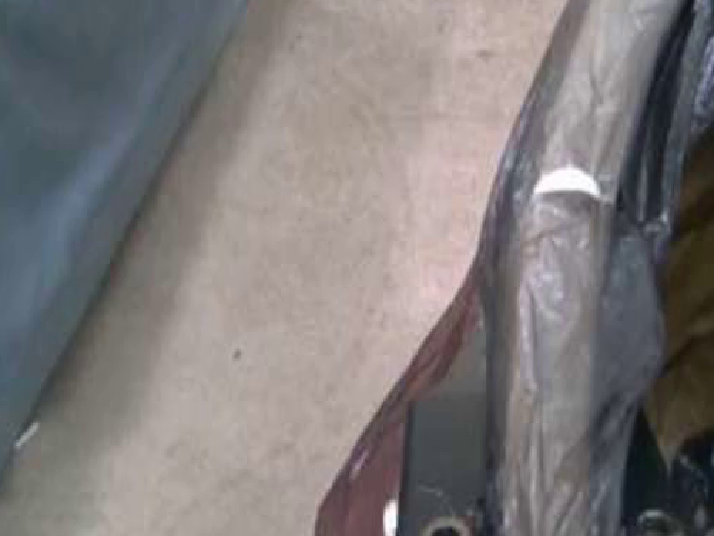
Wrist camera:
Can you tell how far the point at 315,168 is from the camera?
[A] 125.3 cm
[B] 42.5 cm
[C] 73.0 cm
[C]
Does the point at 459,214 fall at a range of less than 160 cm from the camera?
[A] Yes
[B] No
[A]
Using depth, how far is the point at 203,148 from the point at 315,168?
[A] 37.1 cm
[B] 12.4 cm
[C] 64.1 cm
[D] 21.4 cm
[B]
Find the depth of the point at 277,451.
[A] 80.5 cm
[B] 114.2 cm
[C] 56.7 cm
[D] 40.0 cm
[C]
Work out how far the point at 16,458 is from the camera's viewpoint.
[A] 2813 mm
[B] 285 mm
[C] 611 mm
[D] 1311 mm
[C]
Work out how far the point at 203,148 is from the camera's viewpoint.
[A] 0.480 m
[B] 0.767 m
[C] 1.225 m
[B]
